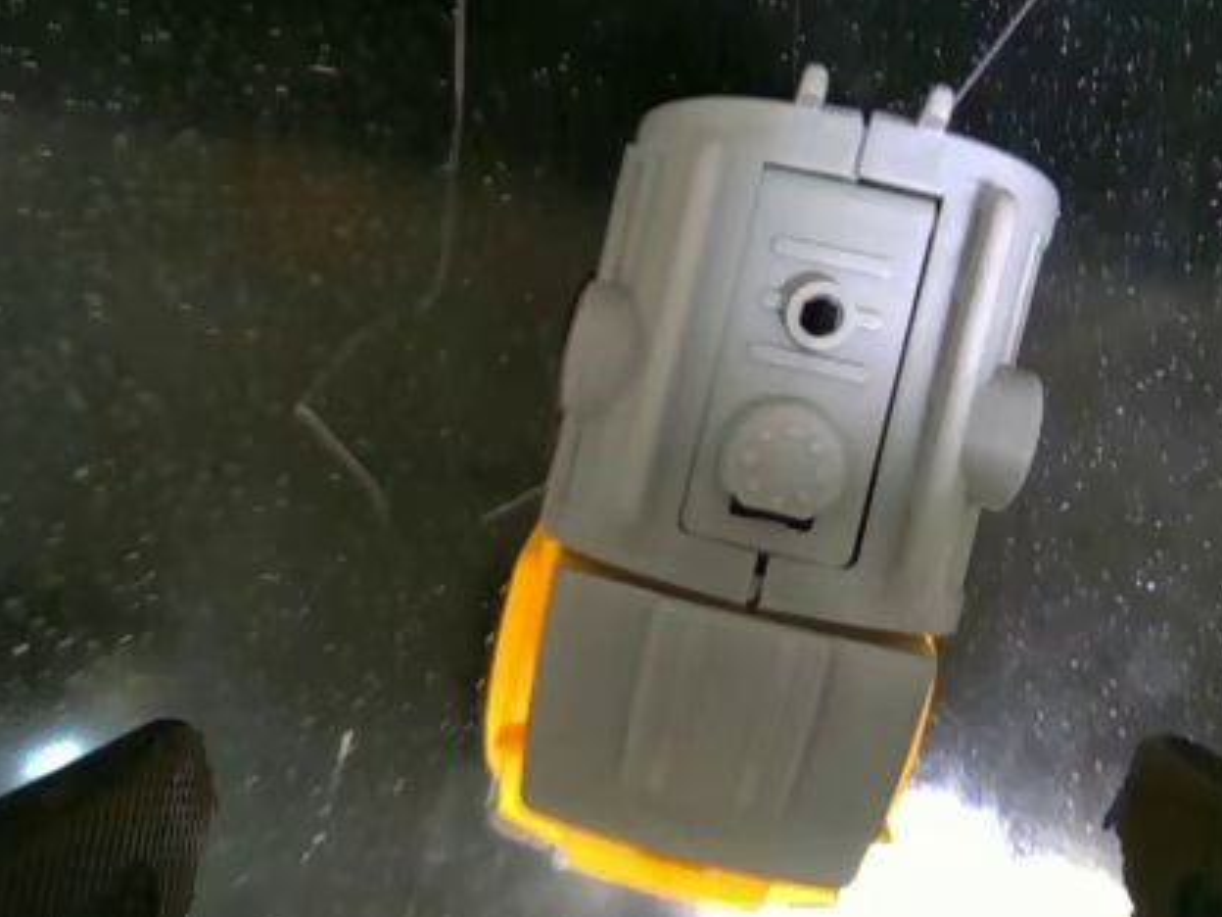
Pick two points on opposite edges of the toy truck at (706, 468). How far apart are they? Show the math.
Physical size: about 4.2 cm
Opposite edges: (559, 433), (971, 532)
Size in pixels = sqrt((971 - 559)^2 + (532 - 433)^2) = 424 px
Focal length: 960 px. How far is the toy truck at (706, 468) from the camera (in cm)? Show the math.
Depth = focal length * physical size / size in pixels = 960 * 4.2 / 424 = 9.5 cm
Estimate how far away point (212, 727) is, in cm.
17.0
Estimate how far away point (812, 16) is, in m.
0.158
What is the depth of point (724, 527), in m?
0.091
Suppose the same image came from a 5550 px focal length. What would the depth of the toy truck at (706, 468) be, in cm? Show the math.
Depth = focal length * physical size / size in pixels = 5550 * 4.2 / 424 = 55.0 cm
